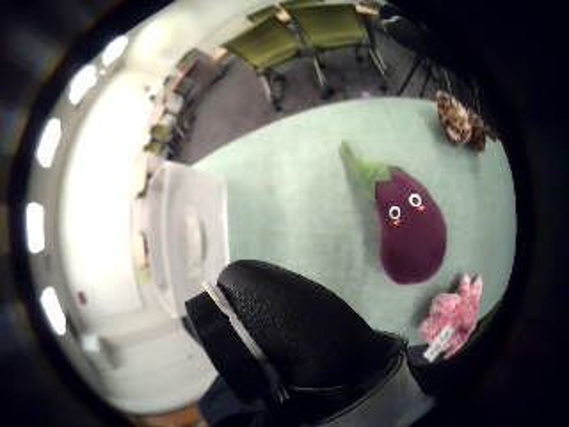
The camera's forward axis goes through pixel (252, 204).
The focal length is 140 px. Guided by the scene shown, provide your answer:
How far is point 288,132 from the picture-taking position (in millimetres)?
265

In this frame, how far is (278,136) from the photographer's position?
11.01 inches

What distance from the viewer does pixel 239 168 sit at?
1.120 feet

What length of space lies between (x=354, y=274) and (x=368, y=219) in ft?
0.312

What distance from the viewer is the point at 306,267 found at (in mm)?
232

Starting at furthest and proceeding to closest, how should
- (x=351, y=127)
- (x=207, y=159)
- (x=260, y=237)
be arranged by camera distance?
(x=207, y=159), (x=260, y=237), (x=351, y=127)

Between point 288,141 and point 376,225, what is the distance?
0.734ft

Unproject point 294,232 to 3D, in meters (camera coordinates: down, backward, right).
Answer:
(0.053, -0.251, 0.078)

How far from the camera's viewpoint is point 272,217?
0.918ft

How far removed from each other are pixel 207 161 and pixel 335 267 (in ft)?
1.468

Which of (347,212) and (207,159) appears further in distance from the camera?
(207,159)

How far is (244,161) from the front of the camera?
1.090ft

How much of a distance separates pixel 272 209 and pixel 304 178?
0.287 feet

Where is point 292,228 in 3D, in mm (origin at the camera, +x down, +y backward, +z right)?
(46, -254, 76)

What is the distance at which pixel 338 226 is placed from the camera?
0.205 m

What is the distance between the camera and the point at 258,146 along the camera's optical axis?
309 mm

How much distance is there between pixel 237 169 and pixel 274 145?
0.114 m

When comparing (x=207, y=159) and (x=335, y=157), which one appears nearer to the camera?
(x=335, y=157)

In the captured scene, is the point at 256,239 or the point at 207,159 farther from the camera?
the point at 207,159

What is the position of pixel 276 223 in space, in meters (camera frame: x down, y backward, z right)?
(0.038, -0.274, 0.048)

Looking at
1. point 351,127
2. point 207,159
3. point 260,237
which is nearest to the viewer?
point 351,127

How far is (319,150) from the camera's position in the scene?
0.230 m

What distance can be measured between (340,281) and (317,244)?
3.17 inches
